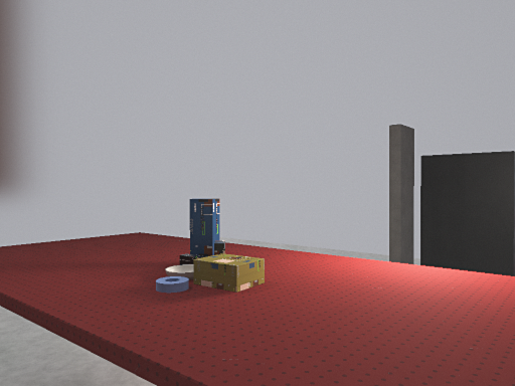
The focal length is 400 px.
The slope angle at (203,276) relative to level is 90 deg.
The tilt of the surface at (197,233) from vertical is 0 deg.
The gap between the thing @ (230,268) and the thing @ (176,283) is 21 millimetres.
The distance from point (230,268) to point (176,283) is 120 millimetres.
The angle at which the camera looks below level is 1 deg.
